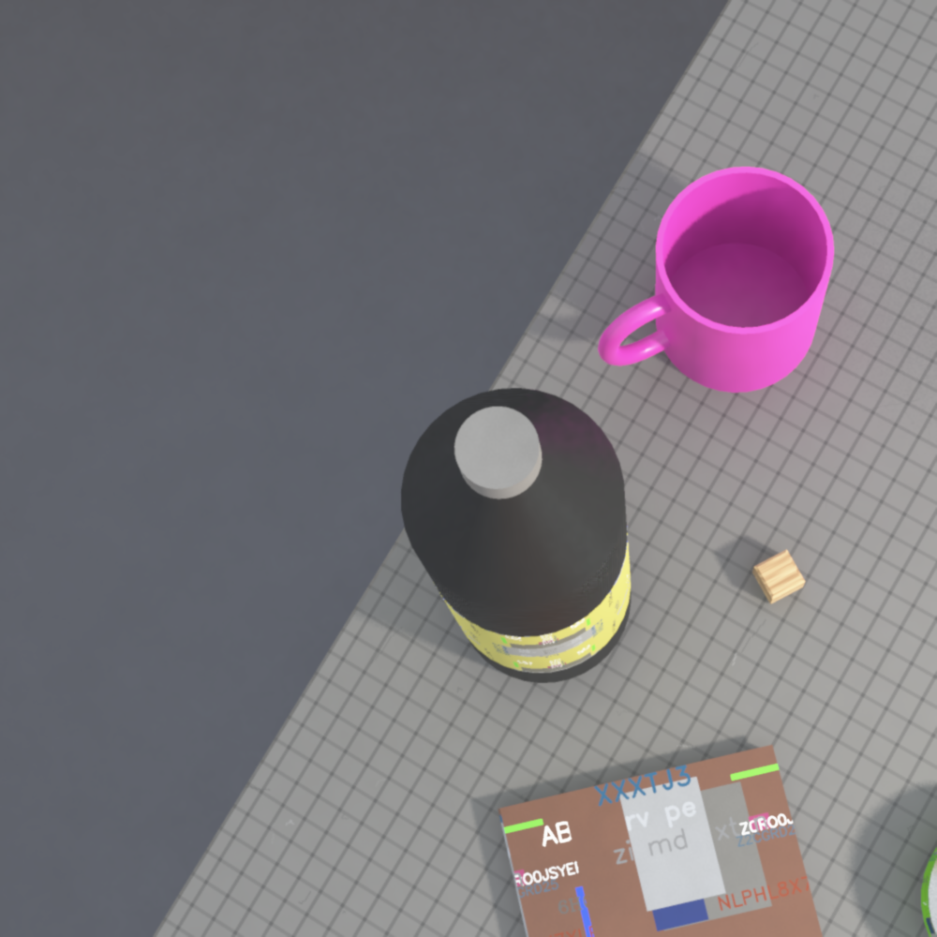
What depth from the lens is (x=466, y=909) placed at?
0.963 m

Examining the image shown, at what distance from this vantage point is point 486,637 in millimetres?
864

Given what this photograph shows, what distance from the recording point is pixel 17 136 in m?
2.013

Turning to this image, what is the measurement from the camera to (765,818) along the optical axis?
949 mm

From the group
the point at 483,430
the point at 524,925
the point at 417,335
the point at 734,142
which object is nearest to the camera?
the point at 483,430

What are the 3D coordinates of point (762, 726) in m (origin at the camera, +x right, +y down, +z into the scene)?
(0.145, 0.127, 0.970)

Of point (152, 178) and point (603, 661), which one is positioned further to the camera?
point (152, 178)

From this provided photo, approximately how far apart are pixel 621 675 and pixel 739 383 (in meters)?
0.158

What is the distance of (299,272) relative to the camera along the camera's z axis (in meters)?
1.951

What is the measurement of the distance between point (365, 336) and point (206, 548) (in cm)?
25.8

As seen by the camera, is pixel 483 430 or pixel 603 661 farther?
pixel 603 661

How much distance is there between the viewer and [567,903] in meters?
0.948

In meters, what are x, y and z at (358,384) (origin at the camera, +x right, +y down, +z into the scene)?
(-0.107, -0.082, 1.919)

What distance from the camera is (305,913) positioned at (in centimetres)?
96.9

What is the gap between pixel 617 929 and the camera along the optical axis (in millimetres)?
943

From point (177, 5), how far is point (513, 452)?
1454 mm

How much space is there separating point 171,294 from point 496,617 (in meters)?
1.229
